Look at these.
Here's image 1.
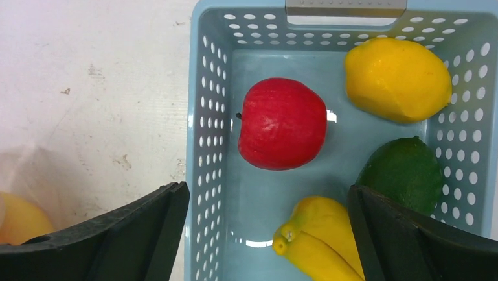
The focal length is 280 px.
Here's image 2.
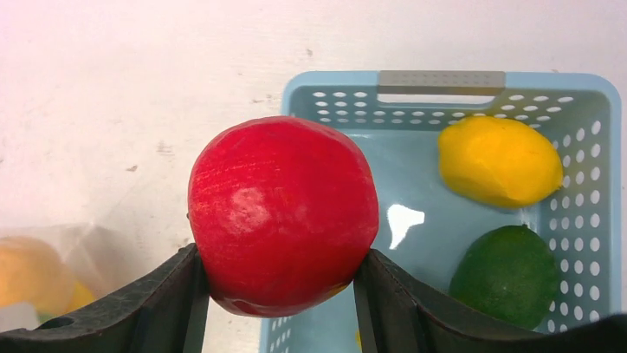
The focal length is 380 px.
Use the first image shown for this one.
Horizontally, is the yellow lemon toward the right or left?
Right.
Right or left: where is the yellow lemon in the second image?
Right.
